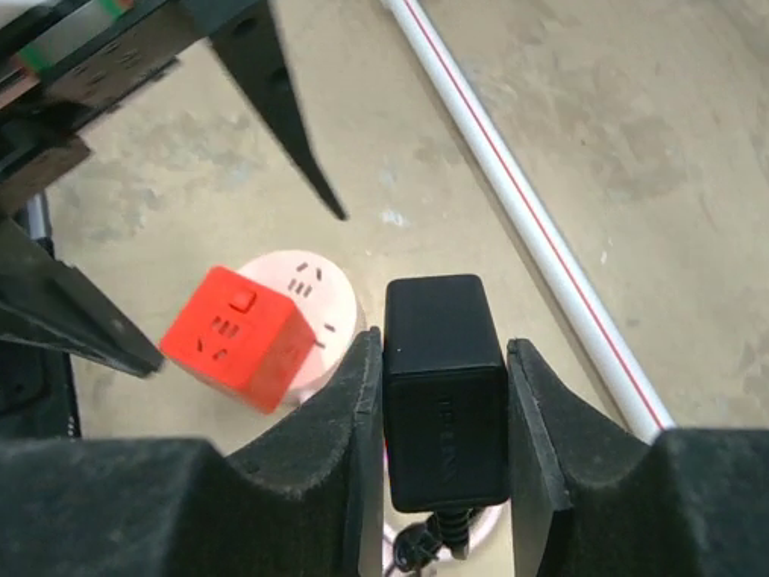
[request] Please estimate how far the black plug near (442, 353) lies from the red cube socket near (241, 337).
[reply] Somewhere around 270 millimeters.
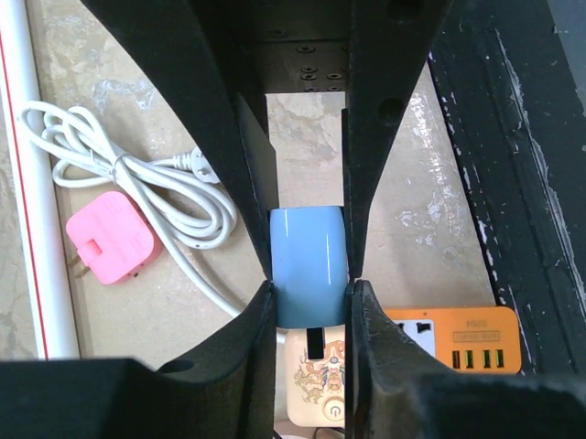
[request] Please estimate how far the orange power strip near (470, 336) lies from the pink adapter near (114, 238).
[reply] Somewhere around 280 millimeters.
